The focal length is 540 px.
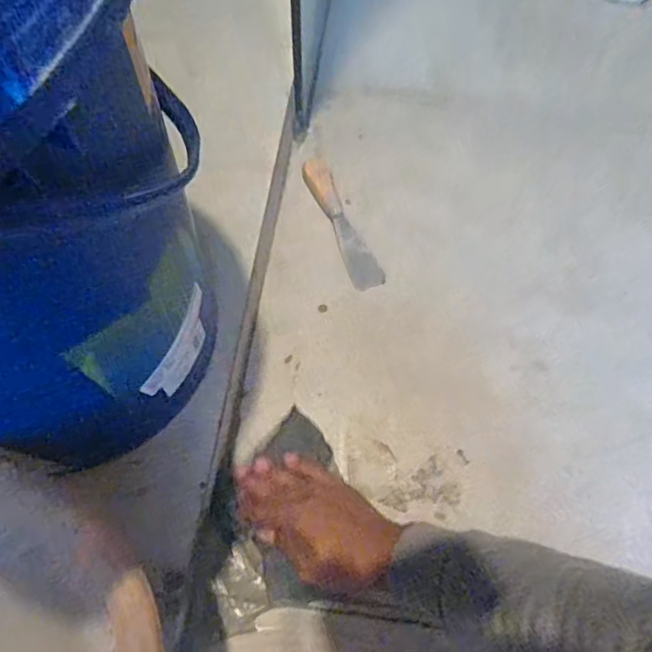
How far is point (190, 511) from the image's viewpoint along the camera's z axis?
437 mm

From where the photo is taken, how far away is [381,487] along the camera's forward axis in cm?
51.1

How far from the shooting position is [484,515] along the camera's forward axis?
1.652 feet

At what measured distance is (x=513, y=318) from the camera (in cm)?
58.3

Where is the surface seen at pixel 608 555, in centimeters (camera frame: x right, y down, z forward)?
(25.9, 20.9, 49.3)

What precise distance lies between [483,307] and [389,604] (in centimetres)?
30.9

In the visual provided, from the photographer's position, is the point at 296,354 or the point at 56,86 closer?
the point at 56,86

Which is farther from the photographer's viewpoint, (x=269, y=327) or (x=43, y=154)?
(x=269, y=327)

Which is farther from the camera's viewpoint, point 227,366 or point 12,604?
point 227,366

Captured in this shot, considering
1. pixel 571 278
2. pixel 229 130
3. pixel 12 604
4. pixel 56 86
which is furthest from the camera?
pixel 229 130

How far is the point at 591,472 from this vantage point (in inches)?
20.65

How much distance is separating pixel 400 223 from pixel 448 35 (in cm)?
32.2

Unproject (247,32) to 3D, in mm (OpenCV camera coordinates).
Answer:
(-95, -353, 649)

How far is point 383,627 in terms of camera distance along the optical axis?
45.3cm

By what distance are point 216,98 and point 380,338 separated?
36.4cm

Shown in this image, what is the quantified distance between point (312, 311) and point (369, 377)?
0.093 m

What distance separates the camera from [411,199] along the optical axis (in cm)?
64.4

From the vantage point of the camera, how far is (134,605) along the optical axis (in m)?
0.274

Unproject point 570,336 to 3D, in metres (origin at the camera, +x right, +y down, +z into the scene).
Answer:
(0.264, 0.012, 0.584)

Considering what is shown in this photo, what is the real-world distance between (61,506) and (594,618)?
0.343 m

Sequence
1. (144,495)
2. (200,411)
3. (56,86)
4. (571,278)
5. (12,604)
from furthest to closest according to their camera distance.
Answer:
(571,278), (200,411), (144,495), (12,604), (56,86)

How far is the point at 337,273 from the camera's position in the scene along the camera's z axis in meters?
0.598

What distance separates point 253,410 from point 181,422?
3.85 inches
